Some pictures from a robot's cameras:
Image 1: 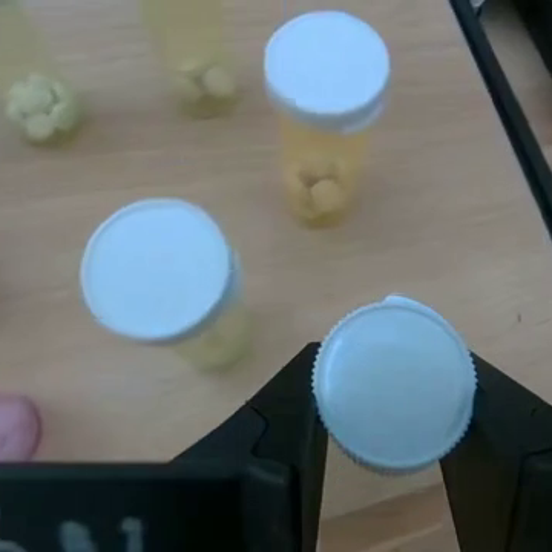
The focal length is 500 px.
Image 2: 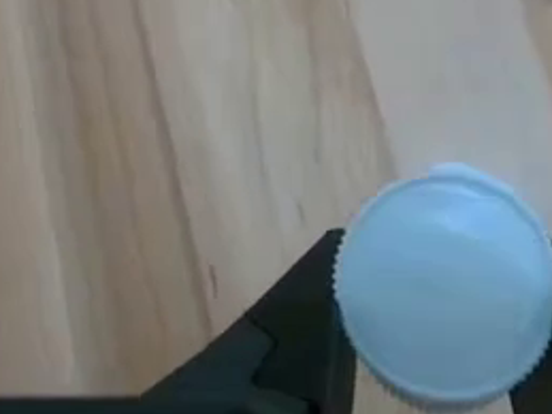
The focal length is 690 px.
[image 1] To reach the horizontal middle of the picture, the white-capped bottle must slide left.
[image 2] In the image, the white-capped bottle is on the right.
